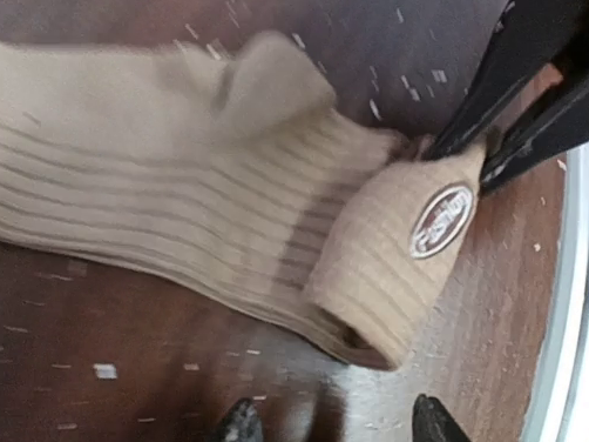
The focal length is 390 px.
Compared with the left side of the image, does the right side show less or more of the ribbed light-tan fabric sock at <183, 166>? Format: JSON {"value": "less"}
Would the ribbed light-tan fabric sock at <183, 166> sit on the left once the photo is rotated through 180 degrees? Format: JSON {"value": "no"}
